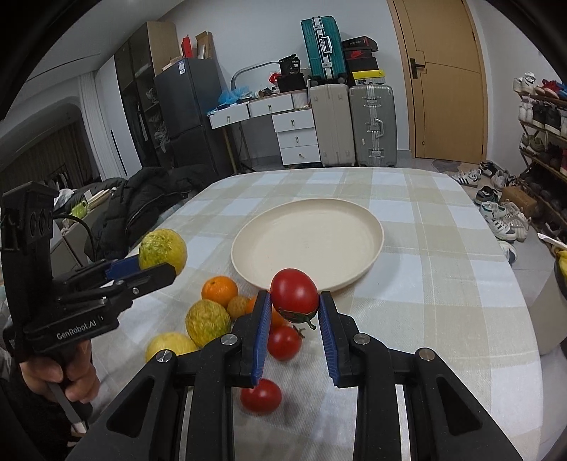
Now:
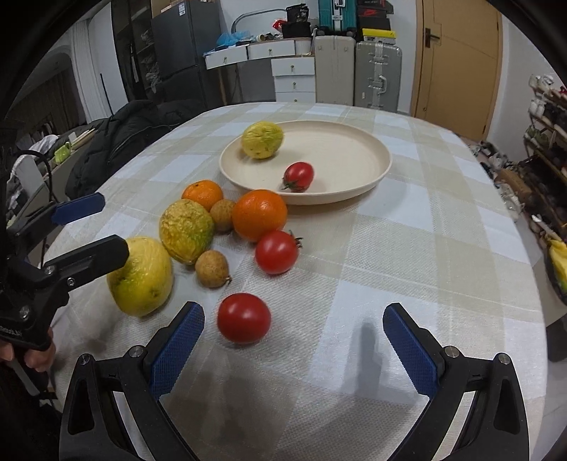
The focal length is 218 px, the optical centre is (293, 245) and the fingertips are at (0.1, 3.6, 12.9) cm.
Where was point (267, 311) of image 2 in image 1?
[278, 390]
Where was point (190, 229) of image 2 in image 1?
[211, 328]
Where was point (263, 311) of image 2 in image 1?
[275, 390]
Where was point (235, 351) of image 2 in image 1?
[255, 417]
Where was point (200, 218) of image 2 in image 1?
[218, 318]
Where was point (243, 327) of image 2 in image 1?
[260, 402]
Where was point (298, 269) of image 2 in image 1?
[303, 353]
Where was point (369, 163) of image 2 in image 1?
[365, 241]
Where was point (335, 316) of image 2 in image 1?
[332, 390]
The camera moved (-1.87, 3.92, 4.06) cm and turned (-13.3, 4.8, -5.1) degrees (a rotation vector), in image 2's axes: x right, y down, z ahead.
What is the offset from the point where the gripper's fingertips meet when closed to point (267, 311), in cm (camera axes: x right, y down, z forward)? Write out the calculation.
Same point in image 1: (278, 390)
Lens distortion: too large to triangulate
Depth by eye ≈ 13.0 cm
Right of the camera ≈ -1.6 cm
Down from the camera ≈ 4.1 cm
Offset = (right, down, depth) - fingertips = (-1.6, 4.1, 13.0) - (0.1, 3.6, 12.9) = (-1.7, 0.5, 0.1) cm
If I closed now, would that point be between the fingertips? yes
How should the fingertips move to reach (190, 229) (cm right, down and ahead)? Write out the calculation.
Same point in image 1: (211, 328)
Lens distortion: too large to triangulate
Depth by eye ≈ 15.7 cm
Right of the camera ≈ -8.1 cm
Down from the camera ≈ -1.3 cm
Offset = (right, down, depth) - fingertips = (-8.1, -1.3, 15.7) - (0.1, 3.6, 12.9) = (-8.2, -4.9, 2.8) cm
If I closed now, would that point be between the fingertips? no
